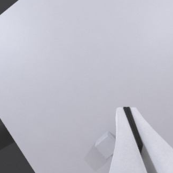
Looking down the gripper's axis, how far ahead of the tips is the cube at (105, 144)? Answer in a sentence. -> The fingertips would draw even with the cube at (105, 144) after a forward move of 18.8 centimeters.
